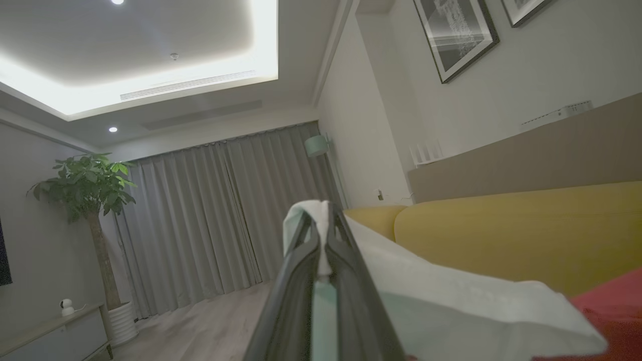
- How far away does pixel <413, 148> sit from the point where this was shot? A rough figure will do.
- approx. 175 centimetres
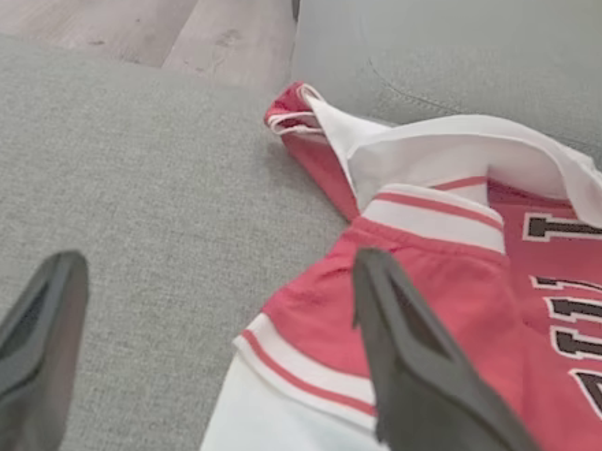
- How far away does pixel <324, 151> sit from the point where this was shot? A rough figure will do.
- approx. 33 centimetres
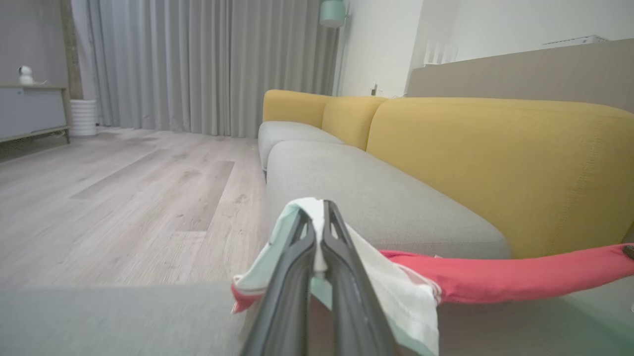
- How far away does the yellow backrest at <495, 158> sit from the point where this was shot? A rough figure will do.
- approx. 69 centimetres
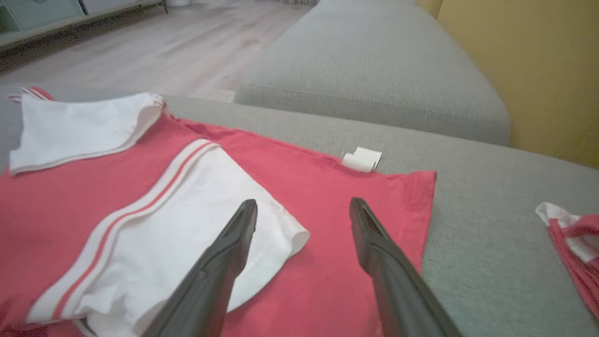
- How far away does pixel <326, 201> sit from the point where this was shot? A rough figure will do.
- approx. 18 centimetres
